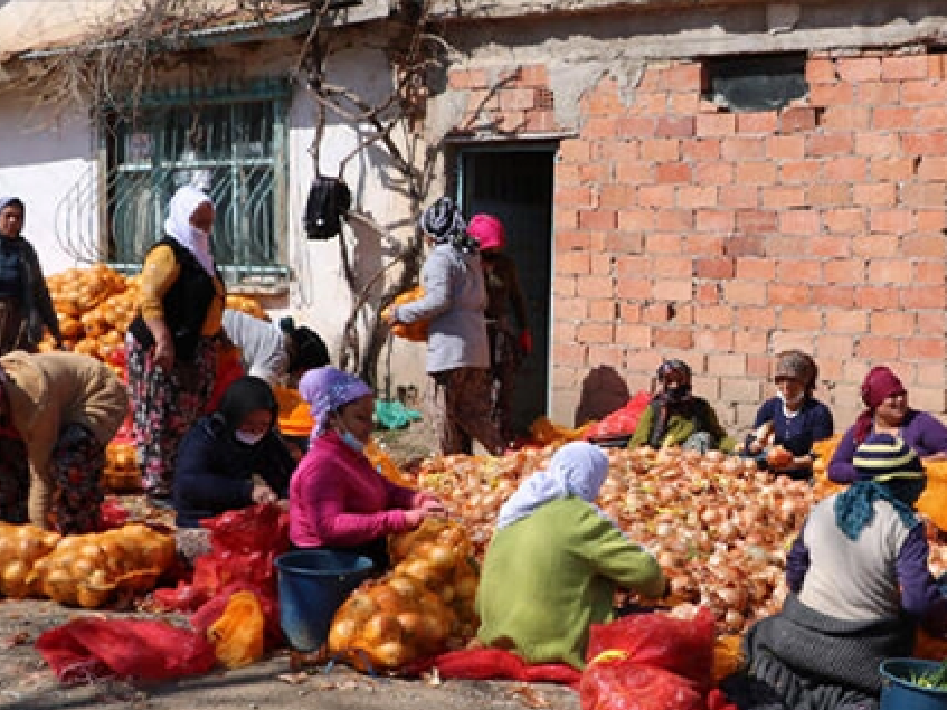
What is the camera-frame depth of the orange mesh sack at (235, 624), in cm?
568.4
